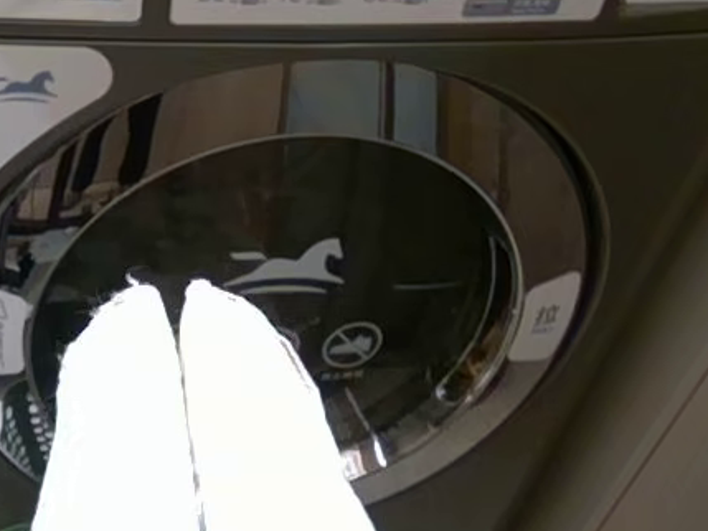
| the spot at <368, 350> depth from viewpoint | 97.7 cm |
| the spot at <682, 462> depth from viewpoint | 118.1 cm |
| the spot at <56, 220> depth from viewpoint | 78.1 cm |
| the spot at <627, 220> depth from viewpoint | 94.4 cm |
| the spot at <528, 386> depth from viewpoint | 105.1 cm |
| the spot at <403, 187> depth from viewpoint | 85.6 cm |
